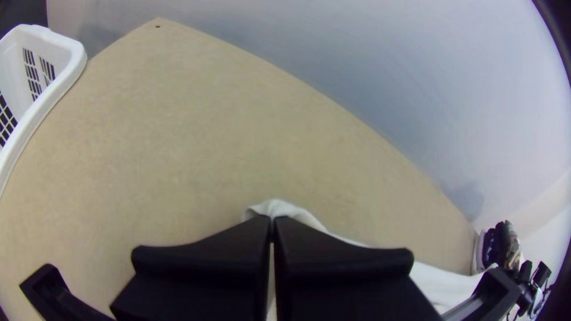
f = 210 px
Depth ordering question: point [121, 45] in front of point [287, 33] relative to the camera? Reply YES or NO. YES
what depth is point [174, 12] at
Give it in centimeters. 30.8 cm
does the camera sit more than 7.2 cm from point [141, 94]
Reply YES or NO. YES
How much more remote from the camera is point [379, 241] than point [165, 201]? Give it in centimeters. 6.7 cm
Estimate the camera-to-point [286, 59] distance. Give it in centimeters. 36.1 cm
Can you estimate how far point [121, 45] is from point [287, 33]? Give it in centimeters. 27.7 cm
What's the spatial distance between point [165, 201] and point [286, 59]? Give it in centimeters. 34.4 cm
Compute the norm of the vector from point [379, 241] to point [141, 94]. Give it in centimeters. 28.3 cm
